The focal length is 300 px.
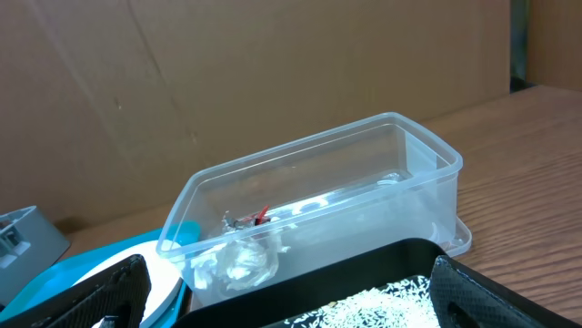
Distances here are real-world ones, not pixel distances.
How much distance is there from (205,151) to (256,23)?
27.2 centimetres

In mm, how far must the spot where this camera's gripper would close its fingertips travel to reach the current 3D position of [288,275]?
236

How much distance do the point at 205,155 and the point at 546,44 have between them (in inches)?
28.23

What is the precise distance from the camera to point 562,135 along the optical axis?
436 mm

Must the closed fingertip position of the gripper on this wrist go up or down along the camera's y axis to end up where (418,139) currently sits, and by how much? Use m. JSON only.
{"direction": "up", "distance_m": 0.063}

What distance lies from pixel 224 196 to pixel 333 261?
215 mm

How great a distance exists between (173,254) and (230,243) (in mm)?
57

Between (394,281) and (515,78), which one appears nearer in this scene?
(394,281)

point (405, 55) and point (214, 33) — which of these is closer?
point (214, 33)

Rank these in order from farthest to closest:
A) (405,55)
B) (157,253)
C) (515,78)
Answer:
(515,78) > (405,55) > (157,253)

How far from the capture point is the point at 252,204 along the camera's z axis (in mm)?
472

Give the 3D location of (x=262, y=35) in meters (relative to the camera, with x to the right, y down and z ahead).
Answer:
(-0.047, -0.231, 0.537)

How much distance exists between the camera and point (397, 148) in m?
0.433

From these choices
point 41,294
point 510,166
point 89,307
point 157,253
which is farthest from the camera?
point 41,294

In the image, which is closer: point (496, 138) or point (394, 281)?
point (394, 281)

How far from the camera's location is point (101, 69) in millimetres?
534

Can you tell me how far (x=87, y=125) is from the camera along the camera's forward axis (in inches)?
22.55

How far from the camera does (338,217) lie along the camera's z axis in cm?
28.6

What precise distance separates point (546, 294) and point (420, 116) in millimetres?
444

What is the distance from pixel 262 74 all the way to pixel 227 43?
0.083m

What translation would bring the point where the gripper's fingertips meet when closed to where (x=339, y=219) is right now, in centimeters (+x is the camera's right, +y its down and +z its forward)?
(5.0, 2.0, 19.3)

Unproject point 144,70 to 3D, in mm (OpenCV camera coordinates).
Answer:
(-266, -170, 542)

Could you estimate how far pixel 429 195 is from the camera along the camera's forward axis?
0.284 meters

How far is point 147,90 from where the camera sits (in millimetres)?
557

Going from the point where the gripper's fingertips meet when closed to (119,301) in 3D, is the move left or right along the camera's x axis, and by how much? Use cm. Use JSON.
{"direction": "left", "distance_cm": 4.6}

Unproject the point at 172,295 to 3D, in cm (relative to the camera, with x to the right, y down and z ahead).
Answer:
(-14.1, 16.1, 35.6)

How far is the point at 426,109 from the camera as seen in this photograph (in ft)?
2.054
